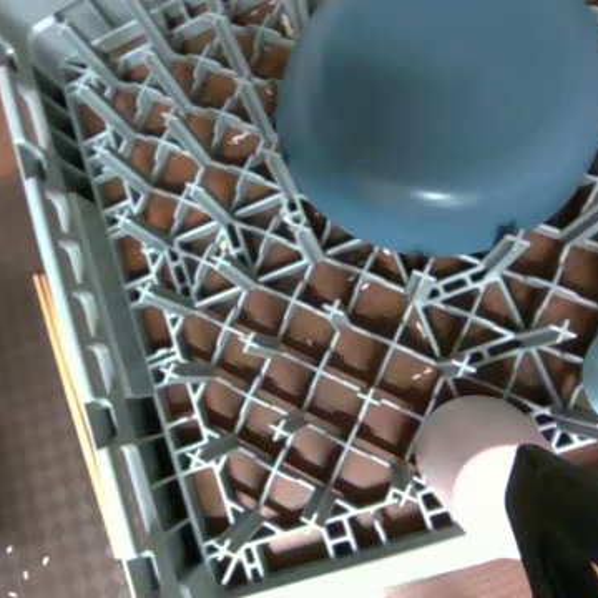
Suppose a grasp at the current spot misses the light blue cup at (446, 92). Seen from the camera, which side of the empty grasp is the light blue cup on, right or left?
Right
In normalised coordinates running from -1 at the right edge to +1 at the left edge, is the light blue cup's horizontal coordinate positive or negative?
Negative
